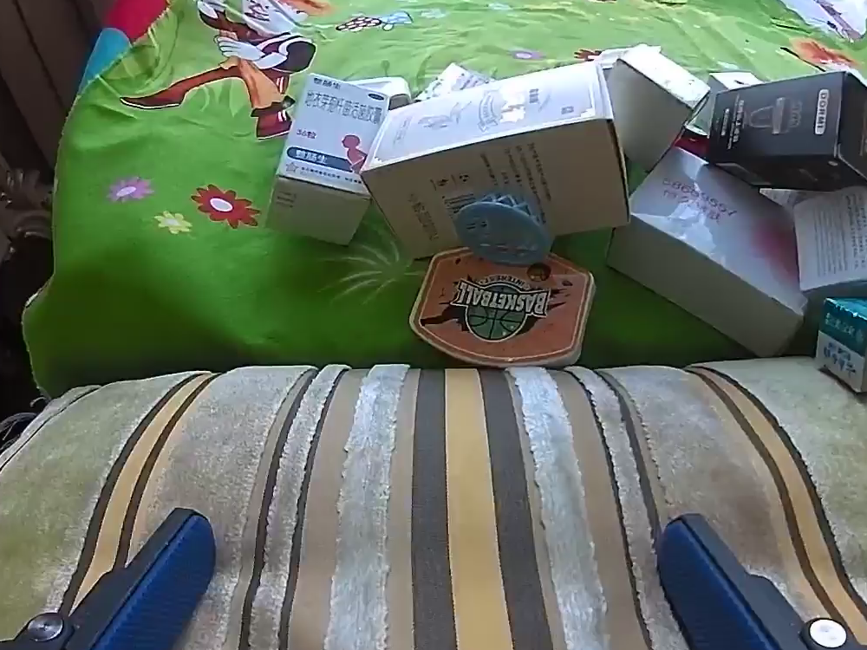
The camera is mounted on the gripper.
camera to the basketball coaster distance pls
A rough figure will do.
About 199 millimeters from the camera.
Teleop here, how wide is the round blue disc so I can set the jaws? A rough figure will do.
Around 36 millimeters, I'd say.
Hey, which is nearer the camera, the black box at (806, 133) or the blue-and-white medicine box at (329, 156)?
The black box, by the look of it.
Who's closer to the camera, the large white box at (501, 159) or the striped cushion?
The striped cushion is nearer.
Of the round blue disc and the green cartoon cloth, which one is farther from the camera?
Looks like the green cartoon cloth.
